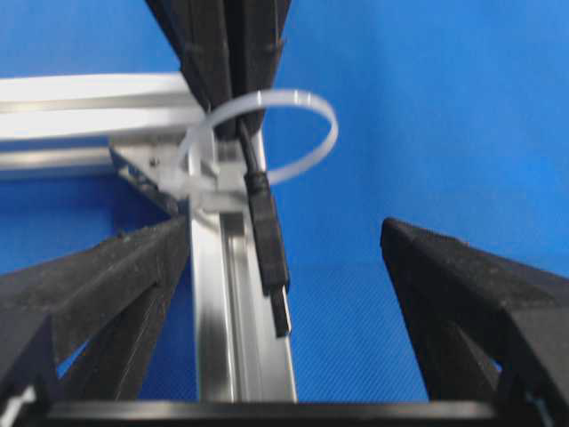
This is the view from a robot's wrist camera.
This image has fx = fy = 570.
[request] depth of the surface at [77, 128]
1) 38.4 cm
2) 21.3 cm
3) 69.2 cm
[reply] 2
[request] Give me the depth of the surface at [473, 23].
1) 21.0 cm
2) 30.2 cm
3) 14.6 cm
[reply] 2
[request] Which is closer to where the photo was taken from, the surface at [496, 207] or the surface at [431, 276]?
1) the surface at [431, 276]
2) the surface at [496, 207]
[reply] 1
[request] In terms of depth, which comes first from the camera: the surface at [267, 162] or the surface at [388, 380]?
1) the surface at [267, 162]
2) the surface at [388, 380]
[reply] 2
